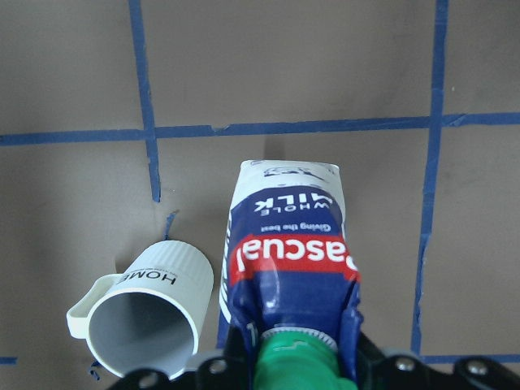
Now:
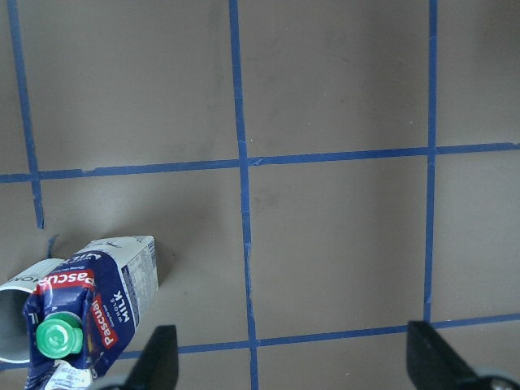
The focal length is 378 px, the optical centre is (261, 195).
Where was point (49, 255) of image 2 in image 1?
[166, 236]
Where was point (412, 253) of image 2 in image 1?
out of view
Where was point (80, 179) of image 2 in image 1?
[208, 139]
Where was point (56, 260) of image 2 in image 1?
[177, 243]
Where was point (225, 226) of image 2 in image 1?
[397, 209]
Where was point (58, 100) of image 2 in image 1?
[184, 26]
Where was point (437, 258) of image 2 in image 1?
out of view
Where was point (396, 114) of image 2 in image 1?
out of view
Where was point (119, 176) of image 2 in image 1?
[259, 137]
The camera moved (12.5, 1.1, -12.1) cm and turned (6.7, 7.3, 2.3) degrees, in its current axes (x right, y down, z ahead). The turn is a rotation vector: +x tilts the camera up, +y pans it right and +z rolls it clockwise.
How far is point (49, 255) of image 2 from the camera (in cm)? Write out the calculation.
In image 1: (166, 236)
Lens distortion: small
Without the rotation = (166, 236) rotated by (-6.7, -7.3, -2.3) degrees = (113, 289)
Shift in x = 113 − 49 = 64 px
Pixels from centre = 113 − 261 = -148 px
Depth = (focal length × move right − pixels from centre × move ahead) ÷ shift = (378 × 12.5 − (-148) × (-12.1)) ÷ 64 = (4725 − 1790.8) ÷ 64 = 2934.2 ÷ 64 = 45.8 cm
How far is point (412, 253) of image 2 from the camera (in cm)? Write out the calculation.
In image 1: out of view, so can't triangulate
Estimated depth ≈ 49.7 cm
